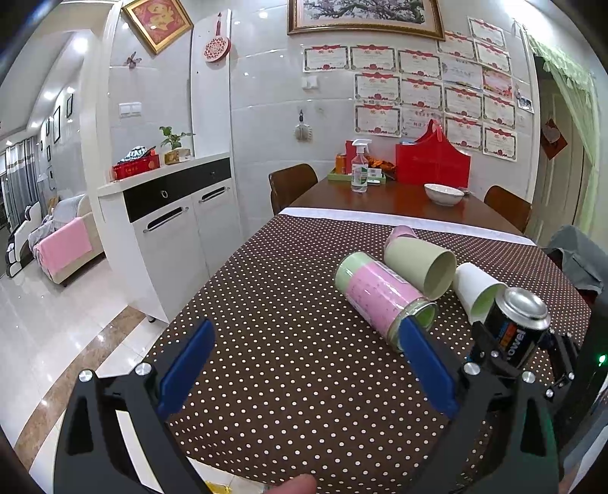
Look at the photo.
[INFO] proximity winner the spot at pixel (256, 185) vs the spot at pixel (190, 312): the spot at pixel (190, 312)
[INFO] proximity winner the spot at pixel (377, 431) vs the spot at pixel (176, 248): the spot at pixel (377, 431)
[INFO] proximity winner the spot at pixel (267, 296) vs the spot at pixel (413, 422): the spot at pixel (413, 422)
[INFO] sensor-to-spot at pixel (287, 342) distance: 11 in
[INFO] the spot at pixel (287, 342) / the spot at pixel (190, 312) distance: 6 in
